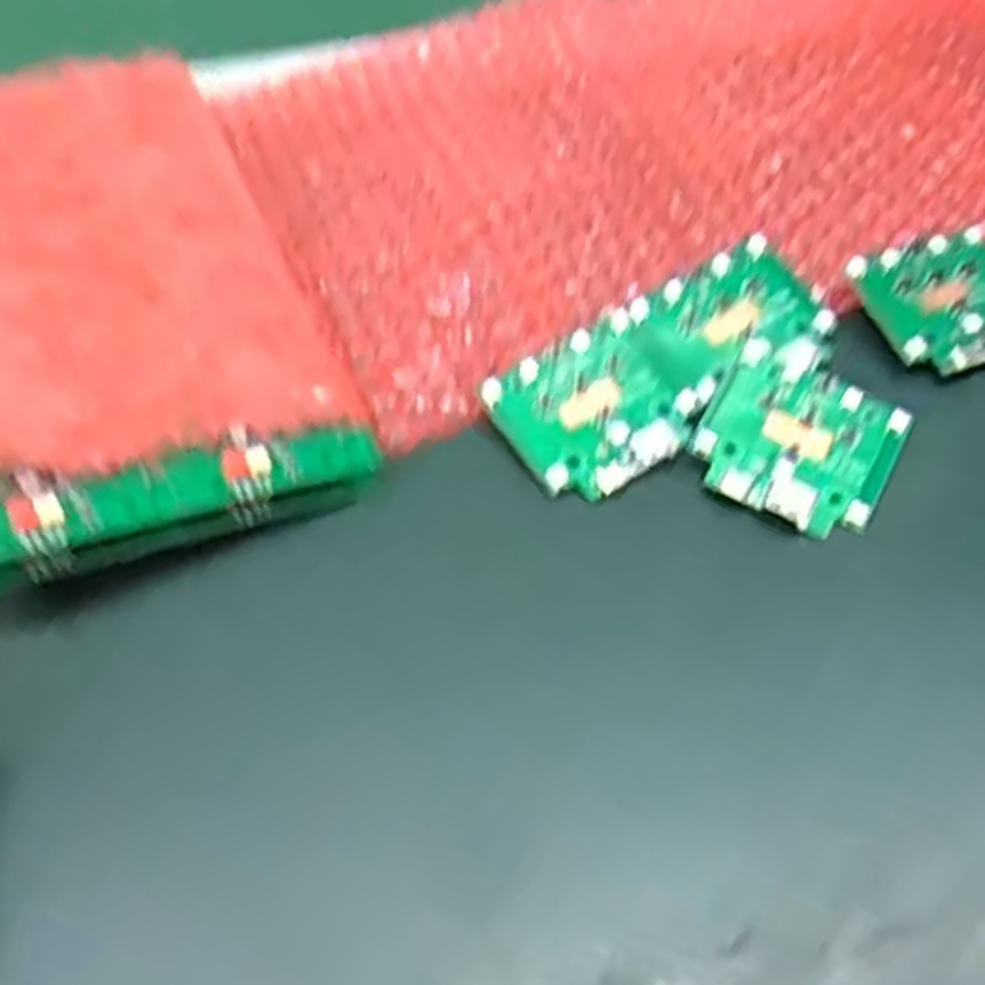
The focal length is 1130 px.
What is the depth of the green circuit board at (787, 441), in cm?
36.0
